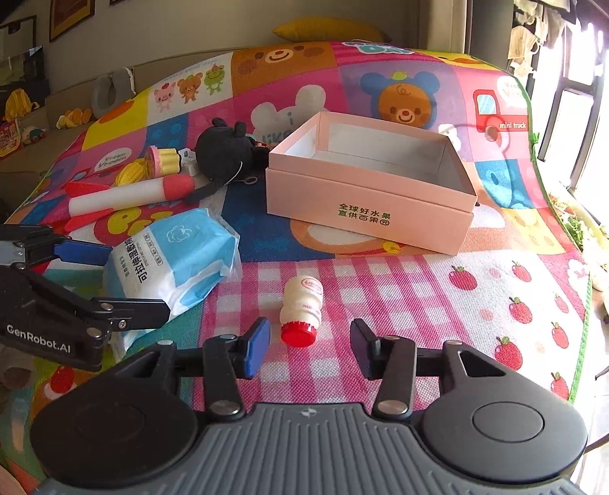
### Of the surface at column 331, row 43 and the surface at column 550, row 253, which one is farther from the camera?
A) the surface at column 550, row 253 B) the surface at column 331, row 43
B)

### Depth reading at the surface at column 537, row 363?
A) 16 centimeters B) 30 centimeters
A)

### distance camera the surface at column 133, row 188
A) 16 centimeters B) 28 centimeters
B)

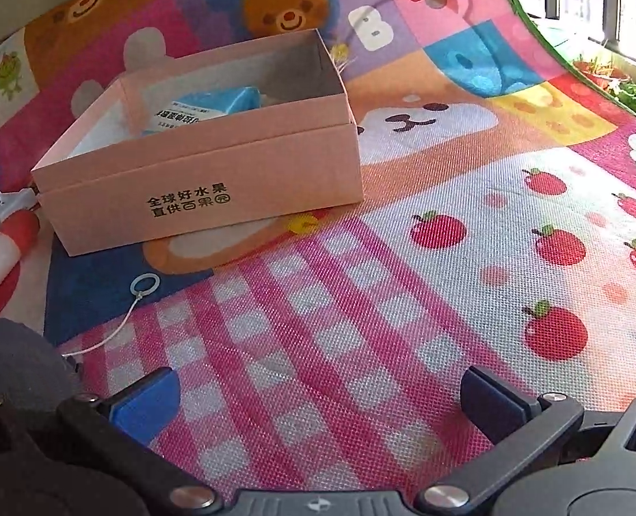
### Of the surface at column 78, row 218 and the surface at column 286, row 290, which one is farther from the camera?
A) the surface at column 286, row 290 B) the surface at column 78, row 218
B)

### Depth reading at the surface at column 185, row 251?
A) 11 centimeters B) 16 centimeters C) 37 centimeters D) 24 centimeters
D)

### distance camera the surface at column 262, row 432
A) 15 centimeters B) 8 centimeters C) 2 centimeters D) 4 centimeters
A)

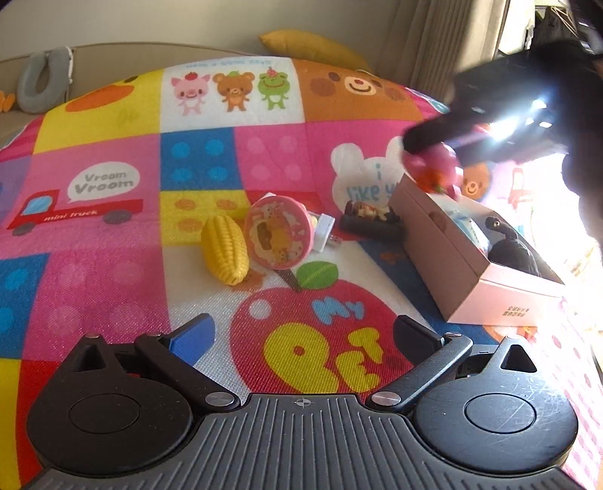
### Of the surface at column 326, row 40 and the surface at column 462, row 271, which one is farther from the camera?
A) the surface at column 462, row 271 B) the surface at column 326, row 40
B)

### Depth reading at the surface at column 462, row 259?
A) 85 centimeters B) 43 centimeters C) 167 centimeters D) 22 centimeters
D)

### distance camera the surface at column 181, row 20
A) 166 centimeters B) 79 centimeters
B)

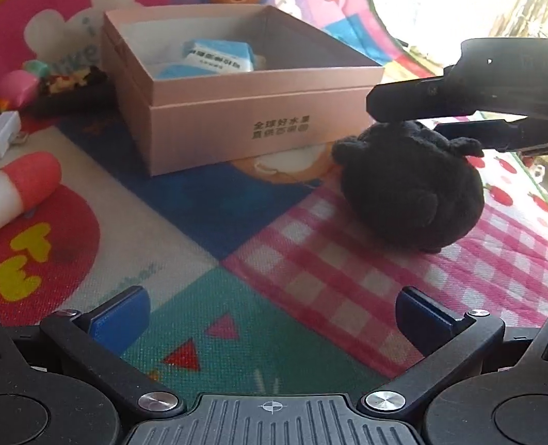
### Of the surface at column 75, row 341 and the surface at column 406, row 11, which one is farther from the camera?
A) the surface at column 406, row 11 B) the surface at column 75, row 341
A)

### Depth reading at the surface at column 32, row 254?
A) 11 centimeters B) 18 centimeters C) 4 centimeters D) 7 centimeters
B)

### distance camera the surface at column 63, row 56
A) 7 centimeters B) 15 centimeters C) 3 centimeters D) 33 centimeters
D)

